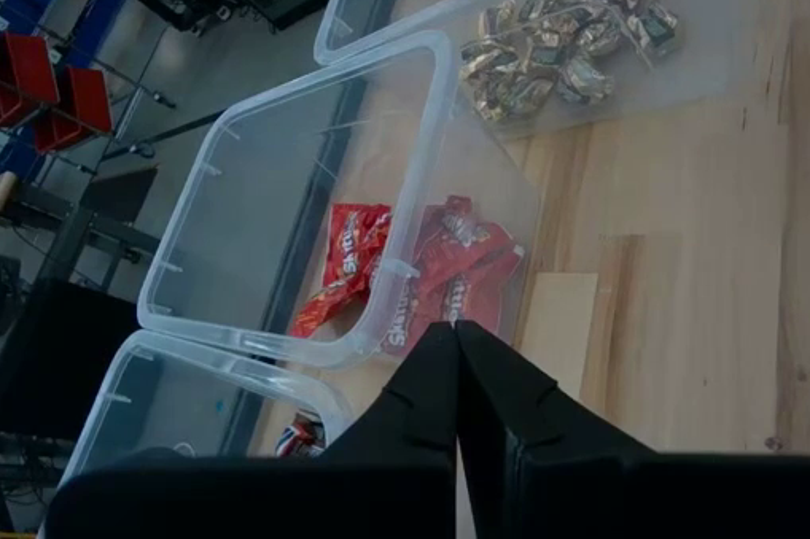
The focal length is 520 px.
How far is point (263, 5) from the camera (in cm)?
289.0
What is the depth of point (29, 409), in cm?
194.8
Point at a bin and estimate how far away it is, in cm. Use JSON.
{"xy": [293, 139], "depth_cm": 44.8}
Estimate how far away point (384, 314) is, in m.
0.224
